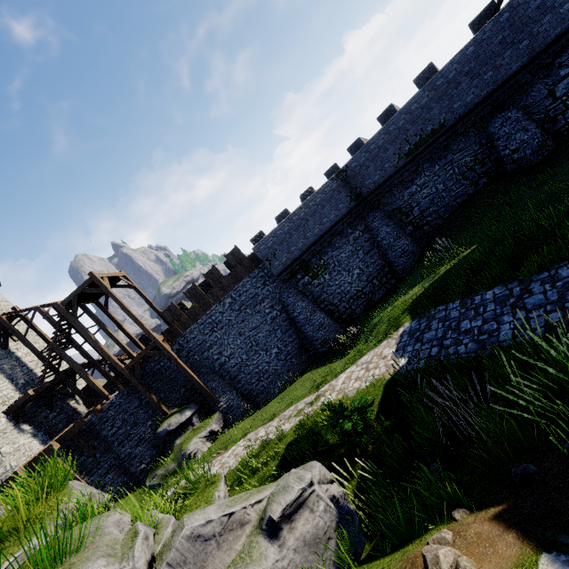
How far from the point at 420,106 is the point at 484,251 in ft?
33.6

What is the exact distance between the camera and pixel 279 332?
822 inches

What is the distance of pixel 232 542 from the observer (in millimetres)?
4000

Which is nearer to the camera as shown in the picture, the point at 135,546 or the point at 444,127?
the point at 135,546

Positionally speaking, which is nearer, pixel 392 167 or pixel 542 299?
pixel 542 299

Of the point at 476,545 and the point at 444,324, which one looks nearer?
the point at 476,545

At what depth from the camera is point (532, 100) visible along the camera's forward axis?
14148mm

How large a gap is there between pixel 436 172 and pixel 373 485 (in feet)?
58.6

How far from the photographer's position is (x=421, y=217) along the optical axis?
63.5ft

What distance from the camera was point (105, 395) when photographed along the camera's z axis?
19453mm

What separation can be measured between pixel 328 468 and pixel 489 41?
1941cm

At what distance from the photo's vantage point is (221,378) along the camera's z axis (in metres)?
20.6

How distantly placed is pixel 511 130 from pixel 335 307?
45.7ft

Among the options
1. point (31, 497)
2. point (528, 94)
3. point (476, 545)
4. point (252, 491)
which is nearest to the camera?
point (476, 545)

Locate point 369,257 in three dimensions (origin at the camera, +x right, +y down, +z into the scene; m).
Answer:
(6.28, -2.00, 21.03)

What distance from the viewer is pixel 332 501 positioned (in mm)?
4559

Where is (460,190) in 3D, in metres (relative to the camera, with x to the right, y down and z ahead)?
(10.82, -5.78, 17.53)

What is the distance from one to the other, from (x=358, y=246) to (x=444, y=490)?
18416 mm

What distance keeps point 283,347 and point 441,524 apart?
58.9ft

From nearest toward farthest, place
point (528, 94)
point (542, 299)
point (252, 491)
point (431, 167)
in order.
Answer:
point (252, 491) < point (542, 299) < point (528, 94) < point (431, 167)

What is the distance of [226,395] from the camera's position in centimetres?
1983

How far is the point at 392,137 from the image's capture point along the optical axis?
1734cm

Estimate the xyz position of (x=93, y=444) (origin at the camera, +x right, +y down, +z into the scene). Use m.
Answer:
(-12.76, 10.68, 19.03)
